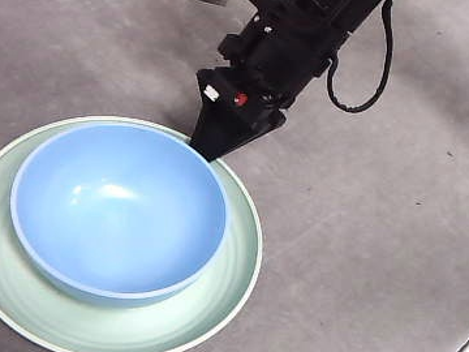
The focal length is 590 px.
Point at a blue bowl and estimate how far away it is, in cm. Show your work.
Pixel: (119, 207)
Edges: (36, 266), (201, 157)
Size in pixels = sqrt((201 - 36)^2 + (266 - 157)^2) = 198 px
True size: about 14.1 cm
Depth = focal length * true size / size in pixels = 590 * 14.1 / 198 = 42.0 cm
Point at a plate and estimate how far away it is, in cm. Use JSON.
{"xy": [100, 334], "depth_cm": 38.8}
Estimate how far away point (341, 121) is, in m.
0.559
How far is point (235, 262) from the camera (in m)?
0.435
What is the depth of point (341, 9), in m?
0.387
